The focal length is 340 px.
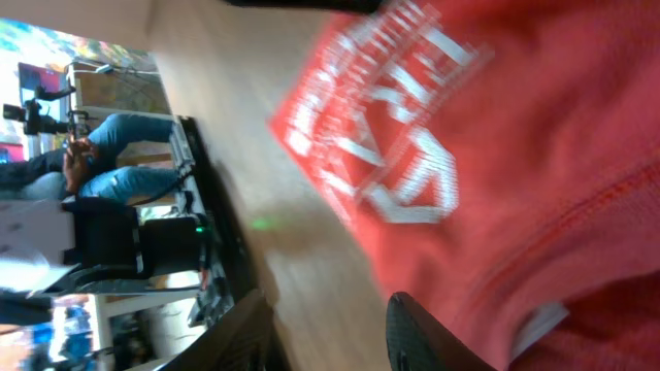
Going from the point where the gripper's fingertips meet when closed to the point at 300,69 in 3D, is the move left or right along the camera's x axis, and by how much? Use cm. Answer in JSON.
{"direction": "left", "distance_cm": 2.3}

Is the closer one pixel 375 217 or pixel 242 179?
pixel 375 217

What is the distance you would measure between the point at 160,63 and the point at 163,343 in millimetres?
3175

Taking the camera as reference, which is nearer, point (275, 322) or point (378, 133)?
point (378, 133)

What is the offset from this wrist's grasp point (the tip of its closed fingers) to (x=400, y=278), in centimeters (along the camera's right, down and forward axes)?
(3.2, 0.5, 4.8)

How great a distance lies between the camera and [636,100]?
88 mm

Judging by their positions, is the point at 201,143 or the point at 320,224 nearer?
the point at 320,224

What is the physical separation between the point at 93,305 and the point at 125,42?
1.05m

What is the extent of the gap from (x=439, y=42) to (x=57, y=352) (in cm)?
194.5

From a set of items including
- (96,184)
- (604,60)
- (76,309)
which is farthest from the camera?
(96,184)

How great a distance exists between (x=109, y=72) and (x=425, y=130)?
8.406 feet

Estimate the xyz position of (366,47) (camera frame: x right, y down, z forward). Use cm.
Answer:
(1.8, -6.3, 15.2)

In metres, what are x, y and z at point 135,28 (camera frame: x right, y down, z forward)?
(-0.395, -0.323, 0.684)

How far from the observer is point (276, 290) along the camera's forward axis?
326 millimetres

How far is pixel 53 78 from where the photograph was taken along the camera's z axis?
202.8 cm

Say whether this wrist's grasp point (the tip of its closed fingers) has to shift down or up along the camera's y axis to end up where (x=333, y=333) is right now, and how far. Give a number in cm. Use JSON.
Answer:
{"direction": "down", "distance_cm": 8.3}

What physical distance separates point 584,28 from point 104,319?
5.175 feet

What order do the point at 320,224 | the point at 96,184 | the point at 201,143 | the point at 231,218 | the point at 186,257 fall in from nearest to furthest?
the point at 320,224 < the point at 186,257 < the point at 231,218 < the point at 201,143 < the point at 96,184

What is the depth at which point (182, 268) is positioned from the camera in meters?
0.37

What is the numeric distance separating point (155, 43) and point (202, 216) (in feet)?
1.48

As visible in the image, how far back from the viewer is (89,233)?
0.29 meters

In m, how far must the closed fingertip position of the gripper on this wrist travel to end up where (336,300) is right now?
0.18

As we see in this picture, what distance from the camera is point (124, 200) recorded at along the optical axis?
1.48m

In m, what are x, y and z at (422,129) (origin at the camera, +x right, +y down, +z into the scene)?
(0.037, -0.022, 0.131)

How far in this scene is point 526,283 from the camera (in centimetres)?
11.0

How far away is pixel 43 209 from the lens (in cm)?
27.7

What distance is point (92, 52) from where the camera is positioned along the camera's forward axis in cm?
212.3
